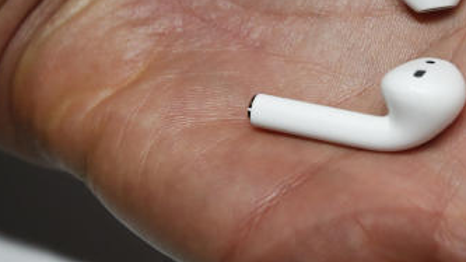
Q: Measure the width of the white wireless earbud at (384, 133) from the image. Give it in centimetres. Number only.
A: 1.4
Q: Length of the white wireless earbud at (384, 133) (centimetres)? Number only.
A: 3.9
Q: Estimate the distance from the camera to the white wireless earbud at (384, 133). Give it in centimetres. Number only.
A: 31.1
